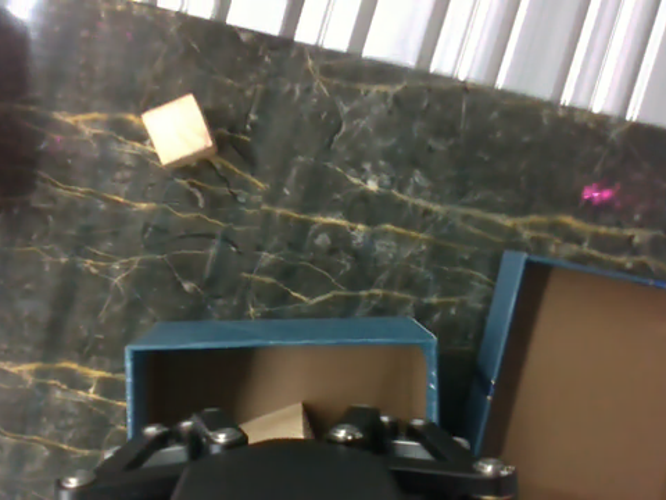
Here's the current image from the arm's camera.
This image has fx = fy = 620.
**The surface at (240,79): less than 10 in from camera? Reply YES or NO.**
NO

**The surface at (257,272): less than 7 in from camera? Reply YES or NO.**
NO

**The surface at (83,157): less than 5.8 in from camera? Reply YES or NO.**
NO

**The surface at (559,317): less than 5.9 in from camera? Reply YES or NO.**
NO

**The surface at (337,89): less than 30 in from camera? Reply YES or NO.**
YES

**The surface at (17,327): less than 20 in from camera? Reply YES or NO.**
YES

